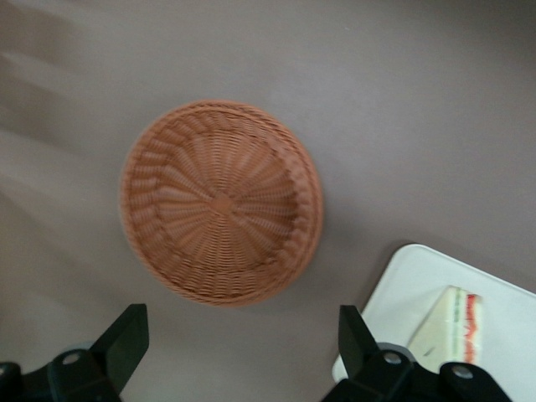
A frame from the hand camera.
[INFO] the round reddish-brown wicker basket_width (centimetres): 28.8
